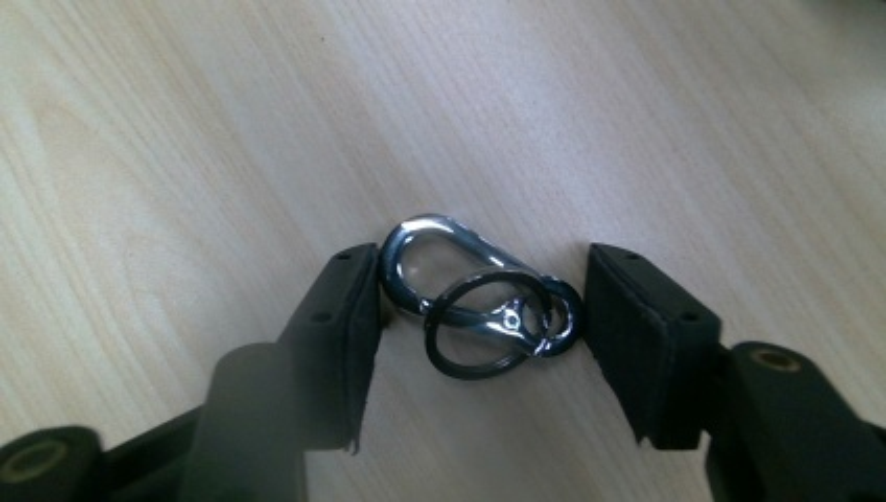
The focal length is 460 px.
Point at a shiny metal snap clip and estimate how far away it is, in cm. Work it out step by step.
Pixel: (519, 323)
Endpoints: (381, 257), (553, 355)
Apparent size = √((553 − 381)² + (355 − 257)²) = 198 px
Actual size ≈ 4.1 cm
Distance from the camera = focal length × actual size ÷ apparent size = 460 × 4.1 ÷ 198 = 9.5 cm
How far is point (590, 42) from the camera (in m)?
0.105
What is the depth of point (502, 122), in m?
0.107
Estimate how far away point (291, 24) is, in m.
0.106
